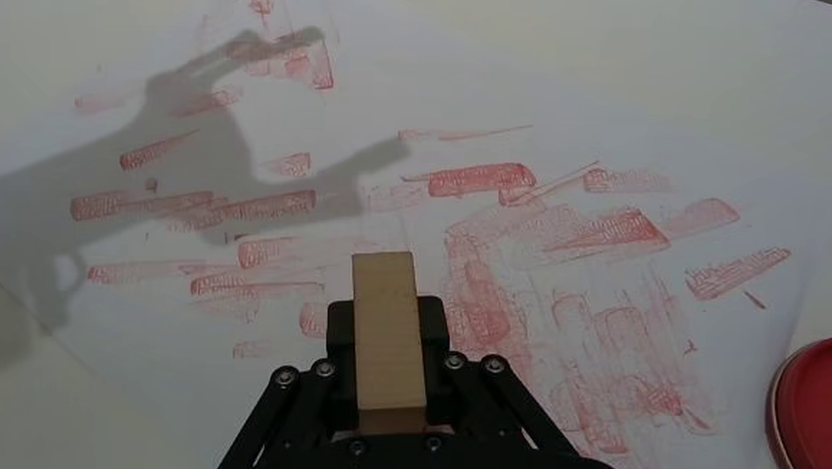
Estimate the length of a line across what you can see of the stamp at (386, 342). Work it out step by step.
Actual size ≈ 1.7 cm
Endpoints: (356, 344), (420, 341)
Size in pixels = √((420 − 356)² + (344 − 341)²) = 64 px
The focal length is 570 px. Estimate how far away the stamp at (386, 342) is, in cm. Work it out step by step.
Distance from the camera = focal length × actual size ÷ size in pixels = 570 × 1.7 ÷ 64 = 15.1 cm
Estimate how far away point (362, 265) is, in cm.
16.8
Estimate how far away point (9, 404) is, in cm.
23.4
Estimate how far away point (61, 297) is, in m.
0.25
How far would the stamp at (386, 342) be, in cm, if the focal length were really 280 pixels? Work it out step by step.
Distance from the camera = focal length × actual size ÷ size in pixels = 280 × 1.7 ÷ 64 = 7.4 cm
